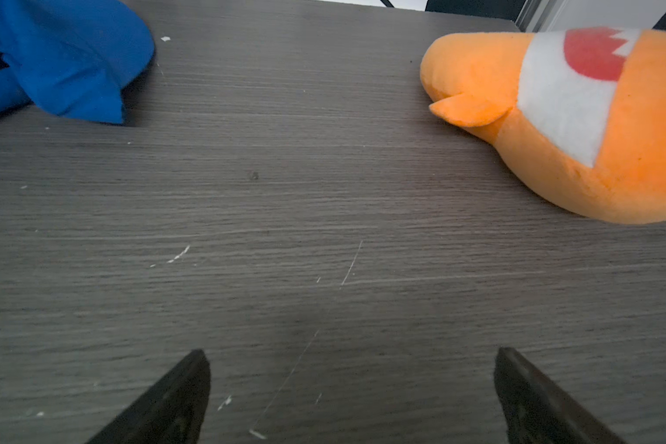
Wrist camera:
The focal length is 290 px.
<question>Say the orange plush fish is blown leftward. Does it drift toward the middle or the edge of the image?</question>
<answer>The middle</answer>
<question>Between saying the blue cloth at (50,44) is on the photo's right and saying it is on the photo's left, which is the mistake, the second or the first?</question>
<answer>The first</answer>
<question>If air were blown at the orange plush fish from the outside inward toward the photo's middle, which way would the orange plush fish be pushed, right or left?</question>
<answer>Left</answer>
